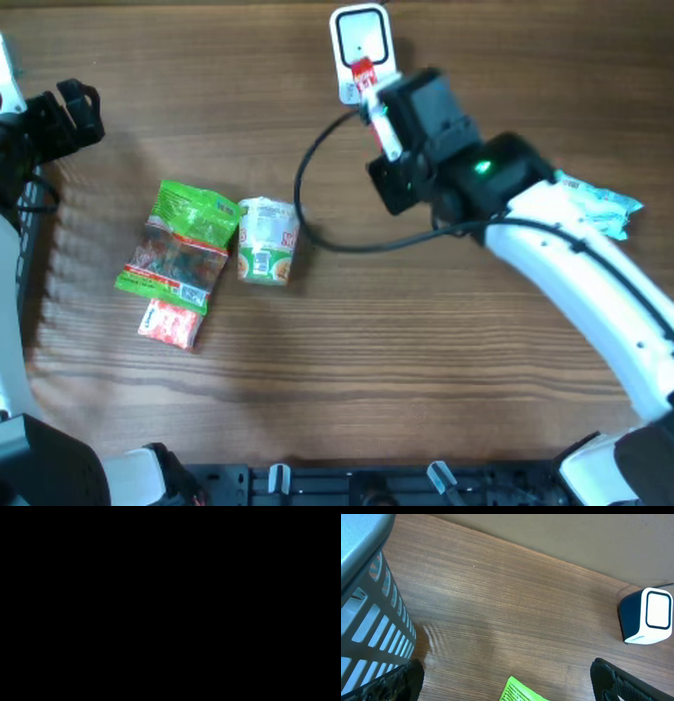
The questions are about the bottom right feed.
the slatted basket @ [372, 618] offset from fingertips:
left 103 mm, up 9 mm, forward 40 mm
